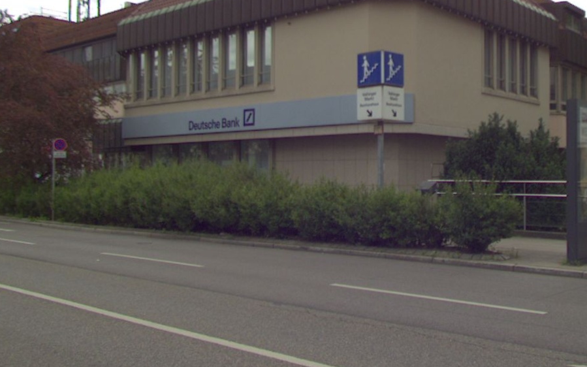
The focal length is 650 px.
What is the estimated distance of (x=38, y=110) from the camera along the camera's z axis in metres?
25.2

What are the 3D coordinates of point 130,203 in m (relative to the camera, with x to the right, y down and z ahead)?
(-4.49, 0.52, 18.53)

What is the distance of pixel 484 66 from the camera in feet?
77.6

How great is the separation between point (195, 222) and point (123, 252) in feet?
10.5

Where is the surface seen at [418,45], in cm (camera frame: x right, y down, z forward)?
(395, -423, 2020)

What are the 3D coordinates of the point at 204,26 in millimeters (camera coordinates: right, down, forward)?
(-3424, -5895, 25158)

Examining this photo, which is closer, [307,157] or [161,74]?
[307,157]

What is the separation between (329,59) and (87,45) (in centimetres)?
2772

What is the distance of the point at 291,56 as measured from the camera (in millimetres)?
22443

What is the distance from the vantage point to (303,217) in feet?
45.3

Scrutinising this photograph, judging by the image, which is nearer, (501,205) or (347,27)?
(501,205)

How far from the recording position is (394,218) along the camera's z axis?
1205 cm

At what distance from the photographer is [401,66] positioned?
1406cm

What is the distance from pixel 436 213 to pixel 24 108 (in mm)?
20243

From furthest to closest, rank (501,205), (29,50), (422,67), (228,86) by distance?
(29,50) → (228,86) → (422,67) → (501,205)

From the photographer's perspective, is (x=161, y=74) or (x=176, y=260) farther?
(x=161, y=74)

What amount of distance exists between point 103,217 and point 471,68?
13.2m

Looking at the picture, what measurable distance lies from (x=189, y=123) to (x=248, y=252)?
45.6 feet

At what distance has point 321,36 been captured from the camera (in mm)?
21452

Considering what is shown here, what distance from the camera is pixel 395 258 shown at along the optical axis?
38.3 ft

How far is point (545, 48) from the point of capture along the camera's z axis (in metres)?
27.2

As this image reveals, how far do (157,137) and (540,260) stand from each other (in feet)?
66.0

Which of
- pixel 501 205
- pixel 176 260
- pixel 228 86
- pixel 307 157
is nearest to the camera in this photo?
pixel 501 205
